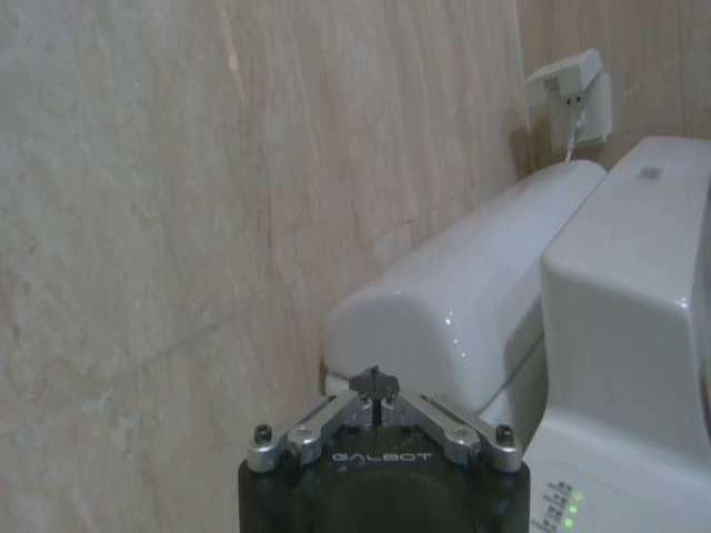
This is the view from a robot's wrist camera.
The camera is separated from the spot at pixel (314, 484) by 4.2 inches.
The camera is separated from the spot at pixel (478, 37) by 24.4 inches.
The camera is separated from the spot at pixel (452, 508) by 4.0 inches.
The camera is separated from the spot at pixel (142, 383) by 9.3 inches.
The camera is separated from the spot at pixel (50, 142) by 8.5 inches.
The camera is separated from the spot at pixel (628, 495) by 6.9 inches.
